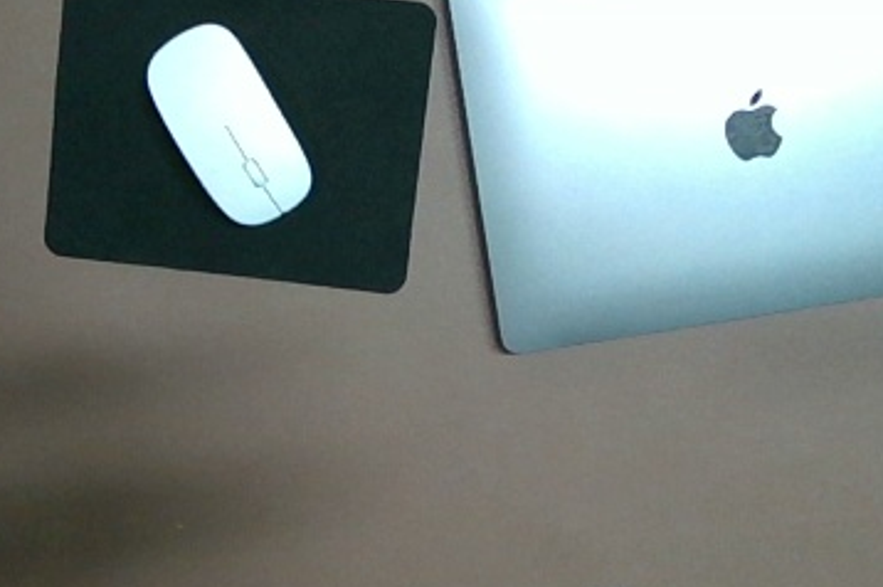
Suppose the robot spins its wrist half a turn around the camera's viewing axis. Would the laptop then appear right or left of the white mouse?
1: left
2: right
1
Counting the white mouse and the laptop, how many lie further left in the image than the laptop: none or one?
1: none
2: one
2
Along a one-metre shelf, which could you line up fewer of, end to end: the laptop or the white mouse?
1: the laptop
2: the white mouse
1
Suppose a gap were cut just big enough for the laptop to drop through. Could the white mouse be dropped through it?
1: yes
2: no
1
